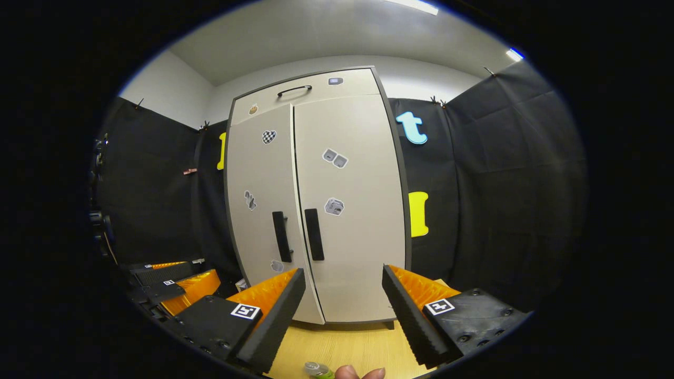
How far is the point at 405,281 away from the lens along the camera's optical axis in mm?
103

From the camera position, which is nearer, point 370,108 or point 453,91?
point 370,108

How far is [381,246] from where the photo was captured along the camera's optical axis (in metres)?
0.381

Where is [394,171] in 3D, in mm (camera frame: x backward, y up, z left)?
(-384, 60, -134)

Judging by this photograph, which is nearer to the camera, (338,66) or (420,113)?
(420,113)

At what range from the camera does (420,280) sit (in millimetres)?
98

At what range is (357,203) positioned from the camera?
0.386m

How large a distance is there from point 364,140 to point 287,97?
0.317 m

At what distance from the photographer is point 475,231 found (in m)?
0.799

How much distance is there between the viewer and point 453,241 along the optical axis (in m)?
0.963

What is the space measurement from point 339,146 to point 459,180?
3.288 ft

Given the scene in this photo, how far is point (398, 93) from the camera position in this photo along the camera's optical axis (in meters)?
1.075

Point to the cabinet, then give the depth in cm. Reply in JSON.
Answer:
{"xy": [316, 89], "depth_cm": 44.1}

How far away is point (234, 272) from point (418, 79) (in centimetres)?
253.9

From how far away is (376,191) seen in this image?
384 millimetres

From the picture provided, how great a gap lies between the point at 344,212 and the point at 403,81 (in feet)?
5.489

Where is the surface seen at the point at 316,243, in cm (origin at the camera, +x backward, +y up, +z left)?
(-35.8, -12.7, 4.9)

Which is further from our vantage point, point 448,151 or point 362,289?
point 448,151
